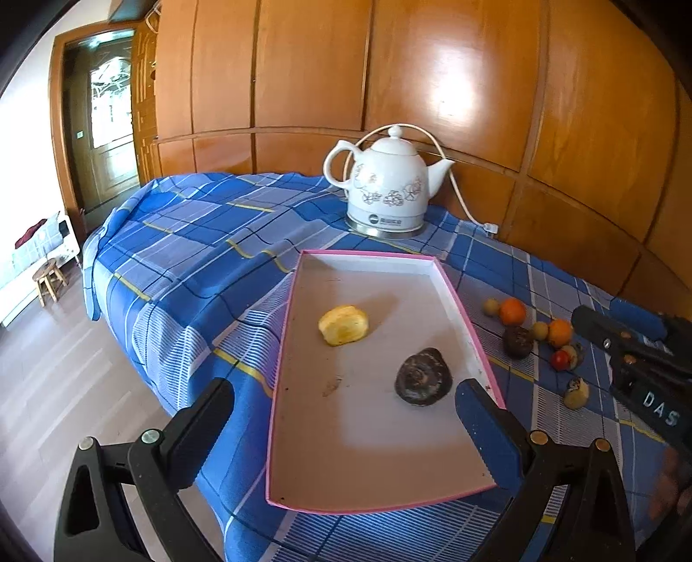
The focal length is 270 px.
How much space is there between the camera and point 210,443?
3.08 inches

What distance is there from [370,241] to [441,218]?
0.763ft

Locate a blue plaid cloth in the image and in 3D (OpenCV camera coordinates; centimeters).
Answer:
(194,259), at (-24.1, -6.8, 37.7)

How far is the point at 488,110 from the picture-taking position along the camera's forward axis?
383mm

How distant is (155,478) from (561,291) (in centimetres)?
59.1

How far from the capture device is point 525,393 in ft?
0.751

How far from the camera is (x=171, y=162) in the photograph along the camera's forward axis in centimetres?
95.5

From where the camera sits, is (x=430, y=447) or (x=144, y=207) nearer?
(x=430, y=447)

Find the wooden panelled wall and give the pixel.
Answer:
(475, 86)

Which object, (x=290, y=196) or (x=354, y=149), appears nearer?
(x=354, y=149)

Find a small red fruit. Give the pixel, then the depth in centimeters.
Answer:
(562, 359), 24.4 centimeters

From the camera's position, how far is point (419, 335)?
282 millimetres

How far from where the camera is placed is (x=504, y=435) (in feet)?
0.215

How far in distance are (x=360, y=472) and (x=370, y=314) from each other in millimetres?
175

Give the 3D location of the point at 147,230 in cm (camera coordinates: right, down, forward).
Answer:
(-45.1, -16.5, 47.1)

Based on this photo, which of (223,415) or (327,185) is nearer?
(223,415)

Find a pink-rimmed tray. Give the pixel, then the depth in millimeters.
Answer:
(469, 328), 257 millimeters

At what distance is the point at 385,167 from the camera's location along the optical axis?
39.3cm

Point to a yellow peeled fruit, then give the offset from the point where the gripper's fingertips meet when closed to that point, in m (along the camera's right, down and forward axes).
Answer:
(344, 325), offset (0.000, -0.012, 0.131)

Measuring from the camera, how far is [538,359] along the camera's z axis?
0.874 feet

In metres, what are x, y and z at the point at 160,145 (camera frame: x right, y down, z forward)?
(-0.928, -0.793, 0.924)

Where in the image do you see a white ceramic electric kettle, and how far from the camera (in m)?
(387, 190), 0.404 m

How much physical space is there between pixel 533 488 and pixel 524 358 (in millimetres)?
270
